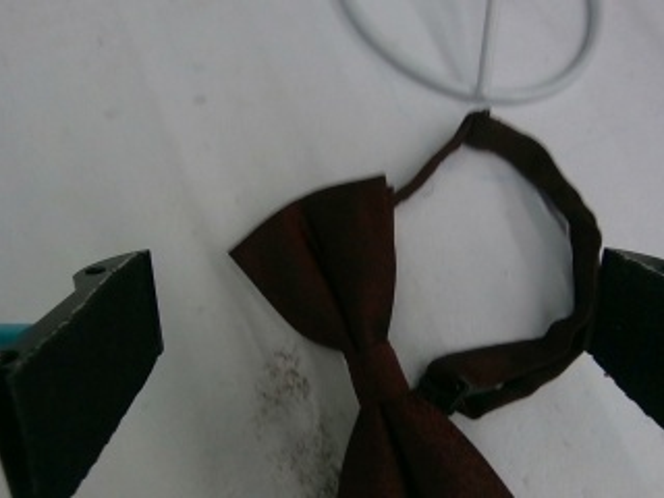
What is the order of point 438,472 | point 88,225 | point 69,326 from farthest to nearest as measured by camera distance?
point 88,225 > point 438,472 > point 69,326

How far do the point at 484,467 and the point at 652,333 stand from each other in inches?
2.79

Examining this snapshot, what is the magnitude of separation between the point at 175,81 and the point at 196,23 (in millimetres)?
29

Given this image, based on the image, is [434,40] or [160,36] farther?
[434,40]

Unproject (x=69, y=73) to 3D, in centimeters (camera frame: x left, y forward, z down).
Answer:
(9.9, 16.6, -6.6)

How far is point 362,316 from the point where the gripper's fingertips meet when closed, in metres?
0.028

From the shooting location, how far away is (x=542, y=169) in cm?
19.2

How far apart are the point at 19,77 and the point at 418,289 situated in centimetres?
16.7

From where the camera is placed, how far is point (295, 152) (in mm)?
176

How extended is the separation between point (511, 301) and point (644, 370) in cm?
9.7

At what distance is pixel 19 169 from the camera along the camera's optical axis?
154 millimetres

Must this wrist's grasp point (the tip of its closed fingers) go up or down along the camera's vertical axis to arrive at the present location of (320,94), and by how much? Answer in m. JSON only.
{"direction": "up", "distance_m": 0.070}

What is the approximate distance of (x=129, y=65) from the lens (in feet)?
0.564

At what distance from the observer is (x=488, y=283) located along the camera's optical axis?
6.96 inches

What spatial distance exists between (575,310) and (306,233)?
0.369 feet

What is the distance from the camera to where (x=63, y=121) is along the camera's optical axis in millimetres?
161

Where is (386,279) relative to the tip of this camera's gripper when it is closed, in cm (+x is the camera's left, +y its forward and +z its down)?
(-1.0, 2.8, 0.3)

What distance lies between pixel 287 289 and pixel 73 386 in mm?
87

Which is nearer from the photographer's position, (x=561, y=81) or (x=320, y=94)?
(x=320, y=94)

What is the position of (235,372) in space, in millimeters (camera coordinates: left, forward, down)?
(32, 149, 41)

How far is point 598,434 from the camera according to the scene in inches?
6.60

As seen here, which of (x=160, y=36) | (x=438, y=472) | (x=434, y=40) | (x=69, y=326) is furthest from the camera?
(x=434, y=40)

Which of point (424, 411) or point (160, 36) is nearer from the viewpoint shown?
point (424, 411)

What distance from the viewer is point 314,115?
0.182 m

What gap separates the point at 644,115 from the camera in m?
0.217

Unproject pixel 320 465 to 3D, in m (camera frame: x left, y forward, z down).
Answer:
(0.004, 0.146, 0.071)

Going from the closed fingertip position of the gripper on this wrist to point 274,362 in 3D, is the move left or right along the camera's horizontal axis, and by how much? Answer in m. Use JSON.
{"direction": "left", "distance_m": 0.026}
